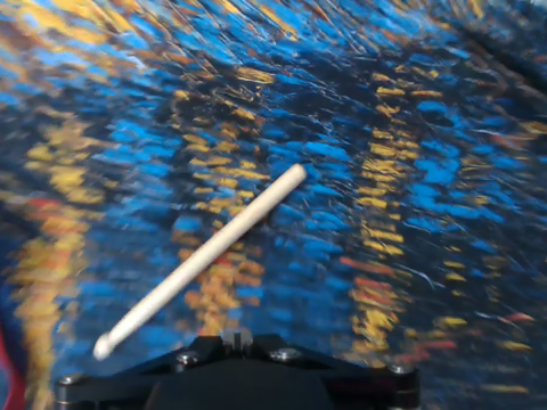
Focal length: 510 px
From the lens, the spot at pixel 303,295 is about 442 mm away.
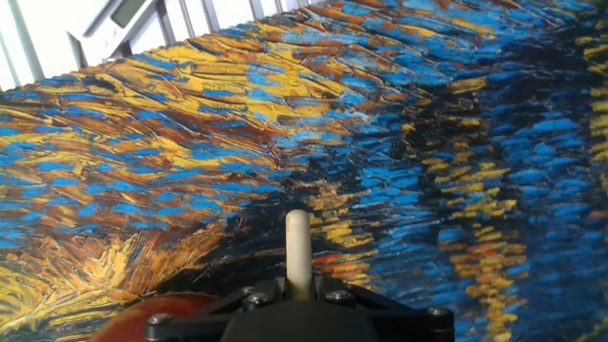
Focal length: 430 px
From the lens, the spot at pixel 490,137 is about 391 mm away.
